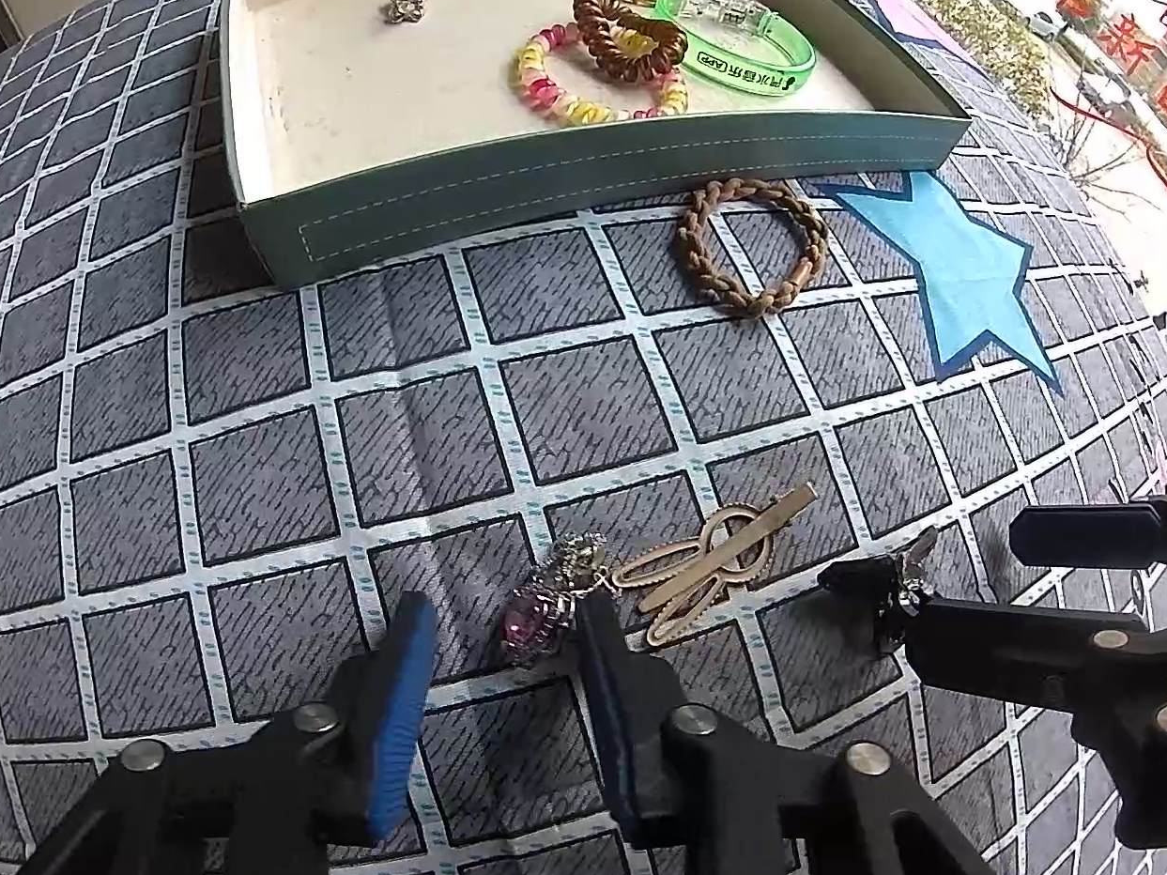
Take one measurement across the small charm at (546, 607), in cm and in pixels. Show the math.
True size ≈ 3.4 cm
Opposite edges: (507, 652), (604, 542)
Size in the image = √((604 − 507)² + (652 − 542)²) = 147 px
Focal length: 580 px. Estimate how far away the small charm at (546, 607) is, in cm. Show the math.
Depth = focal length × true size / size in the image = 580 × 3.4 / 147 = 13.4 cm
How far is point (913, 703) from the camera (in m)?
0.120
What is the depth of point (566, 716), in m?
0.120
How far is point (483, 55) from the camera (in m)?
0.188
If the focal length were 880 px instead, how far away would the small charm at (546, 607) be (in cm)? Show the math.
Depth = focal length × true size / size in the image = 880 × 3.4 / 147 = 20.4 cm
